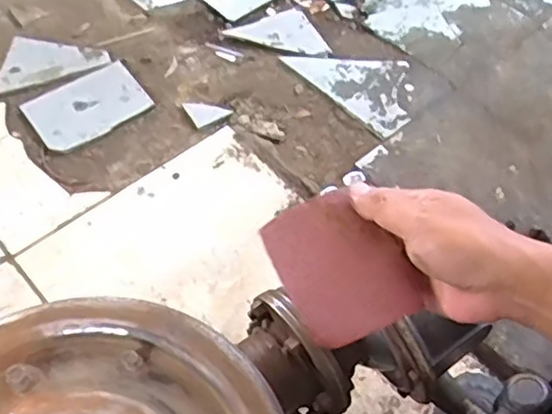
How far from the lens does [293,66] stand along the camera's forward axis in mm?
1146

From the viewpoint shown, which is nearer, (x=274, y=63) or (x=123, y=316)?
(x=123, y=316)

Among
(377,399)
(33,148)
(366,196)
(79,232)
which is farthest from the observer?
(33,148)

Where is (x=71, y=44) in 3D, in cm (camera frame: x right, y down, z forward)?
(-36.0, -28.6, 119.6)

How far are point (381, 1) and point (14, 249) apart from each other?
80.5cm

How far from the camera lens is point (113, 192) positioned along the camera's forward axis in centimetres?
103.0

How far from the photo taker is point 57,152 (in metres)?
1.07

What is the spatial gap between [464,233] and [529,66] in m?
0.89

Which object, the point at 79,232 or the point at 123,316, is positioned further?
the point at 79,232

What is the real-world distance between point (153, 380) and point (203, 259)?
1.553 ft

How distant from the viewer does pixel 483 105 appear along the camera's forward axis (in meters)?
1.07

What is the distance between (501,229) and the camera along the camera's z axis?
0.37m

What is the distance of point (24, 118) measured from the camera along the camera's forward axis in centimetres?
111.0

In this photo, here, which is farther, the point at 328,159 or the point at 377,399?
the point at 328,159

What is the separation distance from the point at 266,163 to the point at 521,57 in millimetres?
522

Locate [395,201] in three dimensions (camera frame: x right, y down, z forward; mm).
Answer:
(77, -3, 393)

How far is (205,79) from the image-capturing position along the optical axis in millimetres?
1161

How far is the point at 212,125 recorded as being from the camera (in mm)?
1094

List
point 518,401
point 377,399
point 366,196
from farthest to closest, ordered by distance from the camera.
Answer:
point 377,399
point 518,401
point 366,196

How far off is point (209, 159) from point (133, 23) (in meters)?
0.38

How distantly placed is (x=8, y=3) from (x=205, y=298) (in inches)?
29.25

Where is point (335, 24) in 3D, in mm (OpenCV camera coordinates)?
(118, -343, 1213)

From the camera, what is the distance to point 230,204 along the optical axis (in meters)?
0.99
